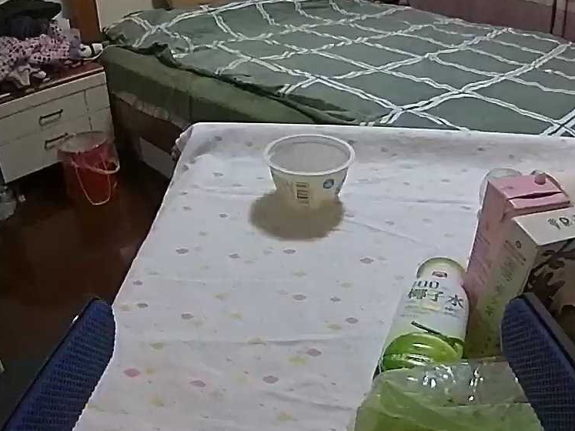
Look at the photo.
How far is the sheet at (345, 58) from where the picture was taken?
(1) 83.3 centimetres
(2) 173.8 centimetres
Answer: 2
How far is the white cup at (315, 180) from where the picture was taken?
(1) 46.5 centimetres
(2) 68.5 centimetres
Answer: 1
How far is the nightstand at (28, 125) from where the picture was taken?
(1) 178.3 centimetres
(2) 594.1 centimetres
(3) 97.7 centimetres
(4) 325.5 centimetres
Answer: 1
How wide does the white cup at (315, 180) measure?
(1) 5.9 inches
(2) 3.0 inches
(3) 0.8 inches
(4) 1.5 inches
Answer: 2
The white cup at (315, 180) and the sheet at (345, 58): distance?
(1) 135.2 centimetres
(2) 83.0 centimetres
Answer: 1
